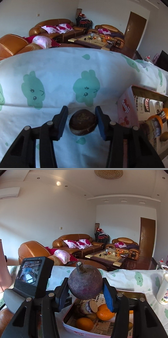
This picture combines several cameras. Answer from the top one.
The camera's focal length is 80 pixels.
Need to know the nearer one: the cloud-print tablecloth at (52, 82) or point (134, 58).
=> The cloud-print tablecloth at (52, 82).
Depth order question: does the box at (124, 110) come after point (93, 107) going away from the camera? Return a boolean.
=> False
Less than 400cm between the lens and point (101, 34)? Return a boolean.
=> True
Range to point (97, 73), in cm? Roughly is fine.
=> 13cm.
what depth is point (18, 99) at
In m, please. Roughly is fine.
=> 0.11m.
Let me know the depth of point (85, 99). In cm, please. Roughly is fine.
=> 14cm.
